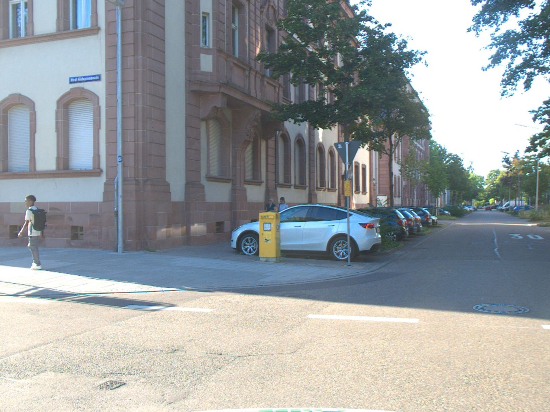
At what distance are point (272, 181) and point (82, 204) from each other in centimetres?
1130

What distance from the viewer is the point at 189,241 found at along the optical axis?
1944 centimetres

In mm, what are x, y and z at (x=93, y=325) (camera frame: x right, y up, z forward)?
(-2357, -1479, 7210)

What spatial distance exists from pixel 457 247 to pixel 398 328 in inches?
562

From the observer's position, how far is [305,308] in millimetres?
8309

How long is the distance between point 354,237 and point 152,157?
6.64m

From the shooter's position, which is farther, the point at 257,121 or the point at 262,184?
the point at 262,184

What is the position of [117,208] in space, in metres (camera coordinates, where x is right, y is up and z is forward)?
(-4.80, -0.09, 16.85)

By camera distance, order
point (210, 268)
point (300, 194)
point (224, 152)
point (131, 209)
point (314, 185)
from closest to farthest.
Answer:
point (210, 268) < point (131, 209) < point (224, 152) < point (300, 194) < point (314, 185)

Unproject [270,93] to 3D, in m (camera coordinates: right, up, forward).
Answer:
(-0.19, 4.86, 25.02)

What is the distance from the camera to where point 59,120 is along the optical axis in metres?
18.2

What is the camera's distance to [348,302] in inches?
347

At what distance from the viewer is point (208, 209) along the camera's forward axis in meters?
21.2

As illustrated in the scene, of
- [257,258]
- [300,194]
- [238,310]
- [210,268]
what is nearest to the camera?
[238,310]

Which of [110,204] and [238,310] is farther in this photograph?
[110,204]

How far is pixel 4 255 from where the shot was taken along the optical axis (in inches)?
640

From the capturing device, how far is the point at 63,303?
8975 millimetres

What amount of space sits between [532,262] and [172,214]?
10.8 metres

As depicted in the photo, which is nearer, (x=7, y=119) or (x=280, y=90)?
(x=7, y=119)

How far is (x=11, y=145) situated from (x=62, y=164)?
2.59 metres

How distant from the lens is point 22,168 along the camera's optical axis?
1929cm

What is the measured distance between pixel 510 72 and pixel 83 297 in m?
16.5

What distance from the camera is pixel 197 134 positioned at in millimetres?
20136
